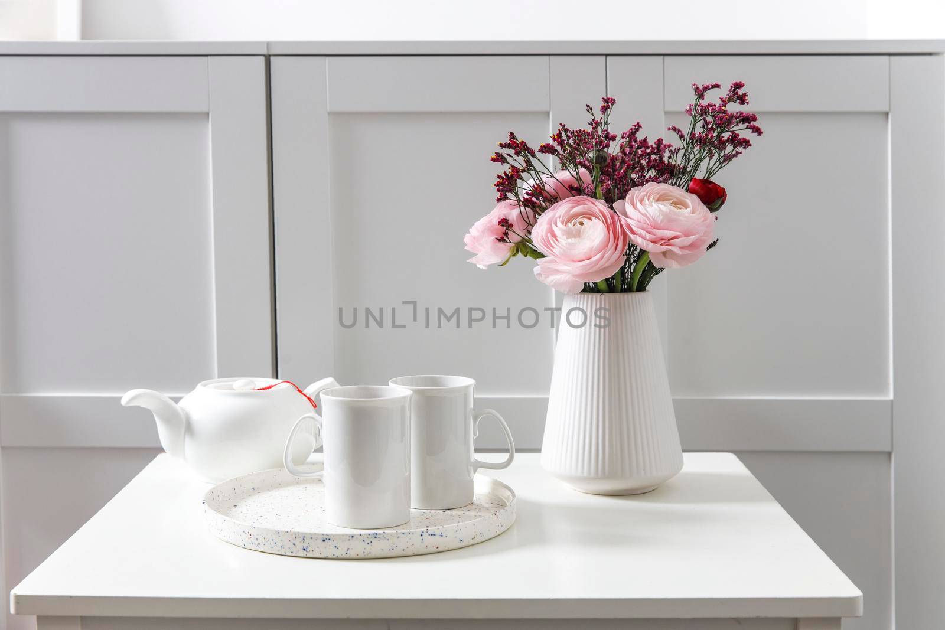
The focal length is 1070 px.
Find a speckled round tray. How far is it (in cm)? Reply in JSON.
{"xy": [308, 531], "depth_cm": 71.7}
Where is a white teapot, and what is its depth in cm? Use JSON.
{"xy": [231, 423], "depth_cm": 83.4}
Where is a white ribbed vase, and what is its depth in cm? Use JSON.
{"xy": [609, 398], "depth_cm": 80.0}
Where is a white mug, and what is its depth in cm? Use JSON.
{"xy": [362, 453], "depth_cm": 71.0}
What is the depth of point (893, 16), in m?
1.076
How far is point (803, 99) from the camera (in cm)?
101.7
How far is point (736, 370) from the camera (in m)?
1.042
